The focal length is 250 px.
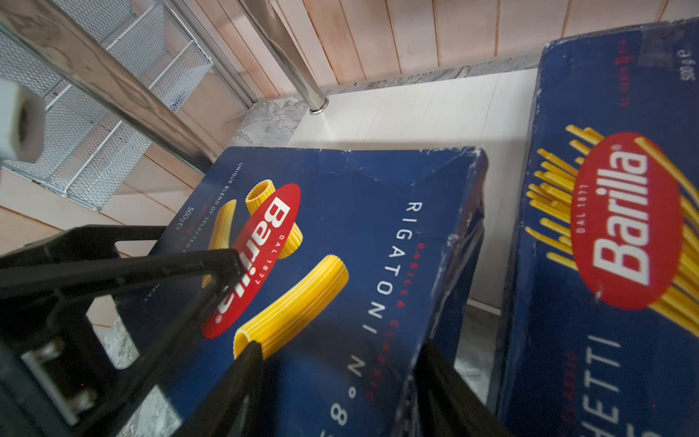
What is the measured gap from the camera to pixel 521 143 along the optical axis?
0.187 metres

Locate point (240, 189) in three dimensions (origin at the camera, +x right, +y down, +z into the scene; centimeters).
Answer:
(-6.4, -1.6, 16.9)

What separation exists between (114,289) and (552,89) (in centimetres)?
25.3

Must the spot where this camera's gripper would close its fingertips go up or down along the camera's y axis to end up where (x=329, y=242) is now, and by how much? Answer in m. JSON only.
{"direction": "up", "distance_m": 0.038}

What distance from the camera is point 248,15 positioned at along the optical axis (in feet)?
0.832

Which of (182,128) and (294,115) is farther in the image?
(294,115)

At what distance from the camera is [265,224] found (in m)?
0.139

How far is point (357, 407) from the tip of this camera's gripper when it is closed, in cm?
2.3

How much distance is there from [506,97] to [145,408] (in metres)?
0.533

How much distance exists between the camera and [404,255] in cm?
9.0

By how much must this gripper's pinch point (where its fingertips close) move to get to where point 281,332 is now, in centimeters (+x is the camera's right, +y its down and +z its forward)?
(-2.0, -0.6, 0.4)

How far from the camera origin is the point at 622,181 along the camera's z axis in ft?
0.370

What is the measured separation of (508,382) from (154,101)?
0.282 m

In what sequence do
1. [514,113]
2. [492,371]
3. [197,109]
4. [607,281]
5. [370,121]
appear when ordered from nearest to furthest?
[607,281] < [492,371] < [514,113] < [370,121] < [197,109]

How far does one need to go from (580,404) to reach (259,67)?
67.3 cm

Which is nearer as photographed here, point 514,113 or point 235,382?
point 235,382

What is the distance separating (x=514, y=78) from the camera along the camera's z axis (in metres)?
0.216

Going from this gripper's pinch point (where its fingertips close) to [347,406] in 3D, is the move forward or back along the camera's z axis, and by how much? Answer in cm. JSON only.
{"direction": "back", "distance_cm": 1.9}

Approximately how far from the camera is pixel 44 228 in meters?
0.426

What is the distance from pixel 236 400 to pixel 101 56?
0.738 ft

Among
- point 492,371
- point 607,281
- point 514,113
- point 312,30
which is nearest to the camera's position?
point 607,281

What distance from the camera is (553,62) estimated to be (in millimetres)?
167

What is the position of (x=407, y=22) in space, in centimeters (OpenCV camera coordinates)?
(11.2, -27.0, 36.6)

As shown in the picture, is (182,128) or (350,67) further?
(350,67)

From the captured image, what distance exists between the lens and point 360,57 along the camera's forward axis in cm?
44.5

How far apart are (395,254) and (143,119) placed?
0.216m

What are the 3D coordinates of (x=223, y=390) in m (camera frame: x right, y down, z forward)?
(-0.030, 0.046, 0.068)
